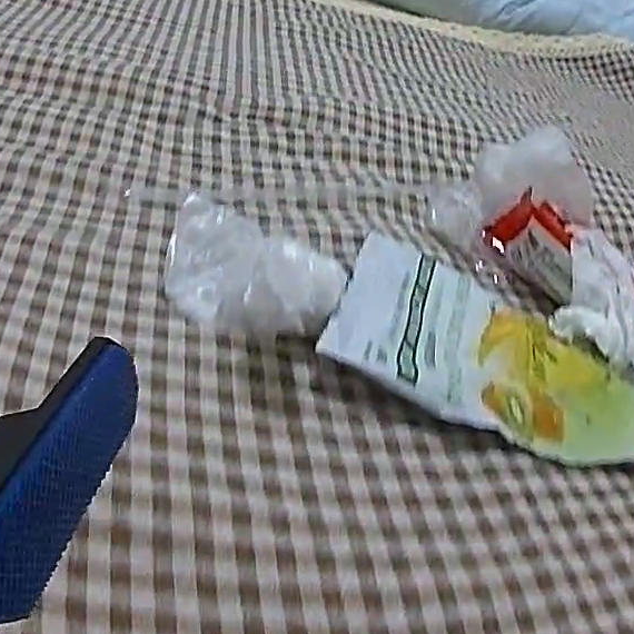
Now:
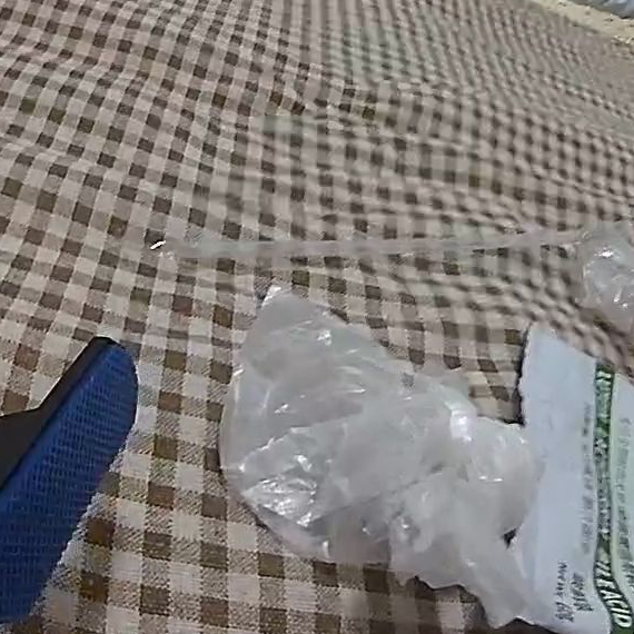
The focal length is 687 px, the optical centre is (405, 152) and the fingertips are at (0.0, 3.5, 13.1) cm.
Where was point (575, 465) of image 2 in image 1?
[391, 301]
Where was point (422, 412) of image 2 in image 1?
[272, 252]
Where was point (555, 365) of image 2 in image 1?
[387, 252]
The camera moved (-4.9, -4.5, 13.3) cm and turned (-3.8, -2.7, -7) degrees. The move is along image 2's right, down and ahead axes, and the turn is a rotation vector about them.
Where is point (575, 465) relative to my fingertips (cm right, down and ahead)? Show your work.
In image 1: (391, 301)
Lens distortion: too large to triangulate
Estimated depth ~ 18.5 cm
Right of the camera ~ 5.1 cm
Down from the camera ~ 9.3 cm
Offset = (right, down, depth) - fingertips = (5.1, 9.3, 18.5) - (0.0, 3.5, 13.1) = (5.1, 5.8, 5.4) cm
Between the fingers? no
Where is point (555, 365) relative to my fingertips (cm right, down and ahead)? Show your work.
In image 1: (387, 252)
Lens distortion: noticeable, but triangulation still works here
Without the rotation = (387, 252) rotated by (3.8, 2.7, 7) degrees = (410, 205)
Parallax in y = 205 - 365 = -160 px
Pixels from centre = 205 - 152 = 53 px
Depth = (focal length * move down - pixels from centre * move ahead) / parallax = (687 * (-4.5) - 53 * 13.3) / (-160) = (-3091.5 - 704.9) / (-160) = -3796.4 / (-160) = 23.7 cm
Right of the camera ~ 5.5 cm
Down from the camera ~ 7.8 cm
Offset = (right, down, depth) - fingertips = (5.5, 7.8, 23.7) - (0.0, 3.5, 13.1) = (5.5, 4.3, 10.6) cm
Between the fingers? no
